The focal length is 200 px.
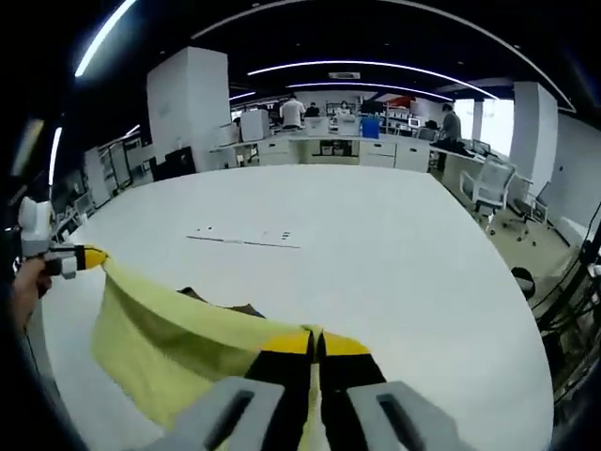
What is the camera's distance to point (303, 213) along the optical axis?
18.30 inches

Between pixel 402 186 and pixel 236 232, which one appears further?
pixel 402 186

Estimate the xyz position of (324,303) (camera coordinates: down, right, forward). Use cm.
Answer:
(8.3, 1.7, 25.3)

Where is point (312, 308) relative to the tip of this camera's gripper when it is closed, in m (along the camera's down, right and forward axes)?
(0.032, -0.011, 0.120)

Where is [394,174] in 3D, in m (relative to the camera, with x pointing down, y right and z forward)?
(-0.273, 0.339, 0.726)

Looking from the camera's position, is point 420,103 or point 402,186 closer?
point 402,186

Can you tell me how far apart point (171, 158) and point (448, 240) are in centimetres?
298.2

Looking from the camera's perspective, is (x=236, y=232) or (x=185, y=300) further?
(x=236, y=232)

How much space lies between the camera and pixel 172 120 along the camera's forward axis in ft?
6.250

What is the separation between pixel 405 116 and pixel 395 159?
408.0 cm

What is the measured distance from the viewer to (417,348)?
7.24 inches

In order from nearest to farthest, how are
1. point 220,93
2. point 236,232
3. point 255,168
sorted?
point 236,232 → point 255,168 → point 220,93

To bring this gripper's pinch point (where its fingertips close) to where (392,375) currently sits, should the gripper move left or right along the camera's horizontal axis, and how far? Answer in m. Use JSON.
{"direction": "right", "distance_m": 0.074}

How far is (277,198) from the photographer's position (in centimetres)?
55.1

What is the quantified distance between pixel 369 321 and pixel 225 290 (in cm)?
21.1

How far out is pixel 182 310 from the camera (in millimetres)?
141

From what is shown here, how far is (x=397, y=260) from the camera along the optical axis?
1.029 ft

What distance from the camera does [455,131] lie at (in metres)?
2.746

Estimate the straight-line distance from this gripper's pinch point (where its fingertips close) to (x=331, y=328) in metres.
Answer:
0.107

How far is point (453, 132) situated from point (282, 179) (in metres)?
4.101

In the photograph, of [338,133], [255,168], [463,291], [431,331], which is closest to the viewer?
[431,331]

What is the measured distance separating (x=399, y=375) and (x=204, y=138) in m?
3.085

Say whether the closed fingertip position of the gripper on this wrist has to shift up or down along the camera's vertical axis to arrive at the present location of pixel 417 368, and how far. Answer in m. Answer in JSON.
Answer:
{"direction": "down", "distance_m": 0.085}

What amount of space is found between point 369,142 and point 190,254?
2010mm

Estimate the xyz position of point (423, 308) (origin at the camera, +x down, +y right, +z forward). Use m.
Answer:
(0.092, 0.151, 0.229)

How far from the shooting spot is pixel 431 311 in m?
0.222

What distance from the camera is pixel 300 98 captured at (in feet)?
16.739
